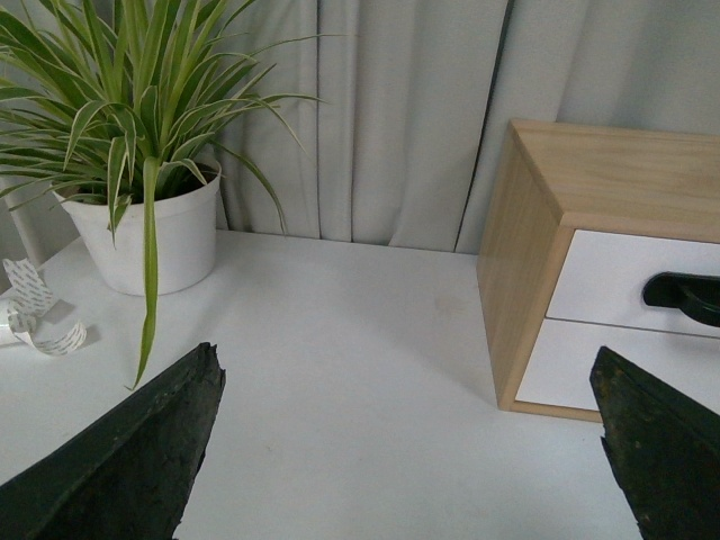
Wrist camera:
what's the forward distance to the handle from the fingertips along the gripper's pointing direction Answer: 0.189 metres
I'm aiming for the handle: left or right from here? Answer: right
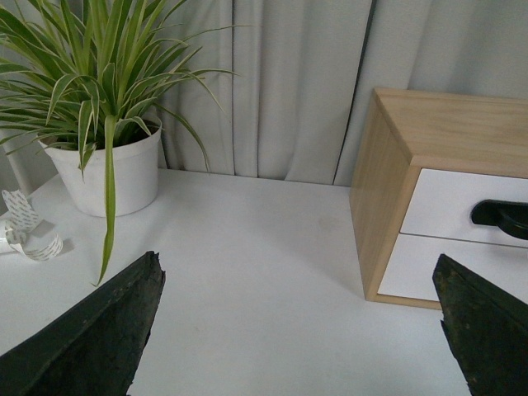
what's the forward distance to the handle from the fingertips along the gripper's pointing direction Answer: 0.189 metres
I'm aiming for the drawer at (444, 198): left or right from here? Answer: right
